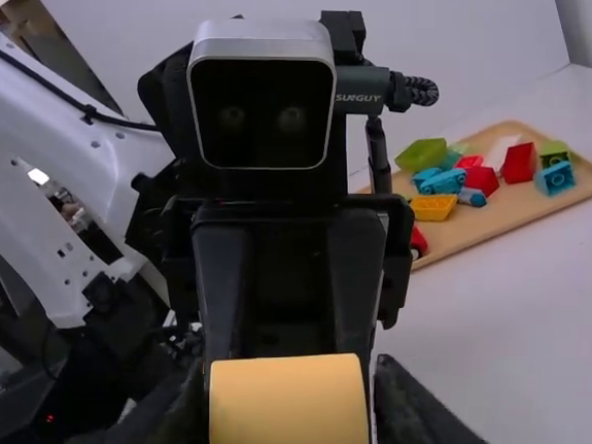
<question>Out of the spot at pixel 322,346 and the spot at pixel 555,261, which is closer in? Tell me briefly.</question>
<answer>The spot at pixel 322,346 is in front.</answer>
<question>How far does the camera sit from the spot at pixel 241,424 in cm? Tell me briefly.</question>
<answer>The spot at pixel 241,424 sits about 8.0 cm away.</answer>
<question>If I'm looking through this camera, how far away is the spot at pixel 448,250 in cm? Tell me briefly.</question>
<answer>48.4 cm or so.</answer>
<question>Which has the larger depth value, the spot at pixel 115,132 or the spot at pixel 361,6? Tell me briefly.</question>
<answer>The spot at pixel 361,6 is further away.</answer>
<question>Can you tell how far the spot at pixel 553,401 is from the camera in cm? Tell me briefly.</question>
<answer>I'd say 30.0 cm.</answer>
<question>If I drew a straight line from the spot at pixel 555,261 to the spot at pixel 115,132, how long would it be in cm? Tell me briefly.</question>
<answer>Approximately 41.4 cm.</answer>
